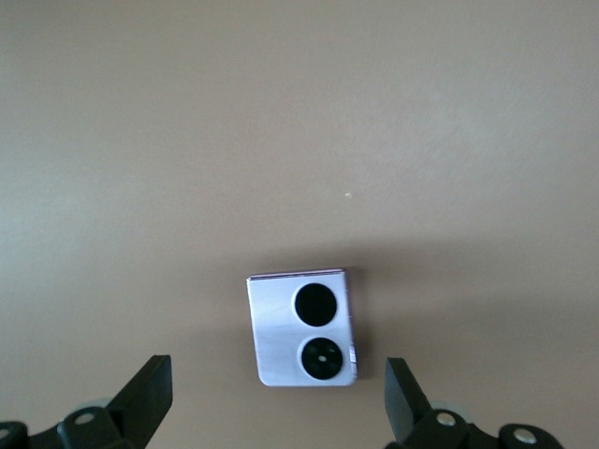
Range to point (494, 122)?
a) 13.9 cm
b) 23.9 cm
b
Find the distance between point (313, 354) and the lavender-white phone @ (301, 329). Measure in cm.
1.9 cm
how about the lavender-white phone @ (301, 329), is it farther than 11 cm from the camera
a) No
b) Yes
b
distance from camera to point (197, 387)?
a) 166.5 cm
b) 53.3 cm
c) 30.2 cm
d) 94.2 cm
c
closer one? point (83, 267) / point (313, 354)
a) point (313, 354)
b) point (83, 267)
a
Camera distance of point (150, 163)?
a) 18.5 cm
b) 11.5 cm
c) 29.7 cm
c
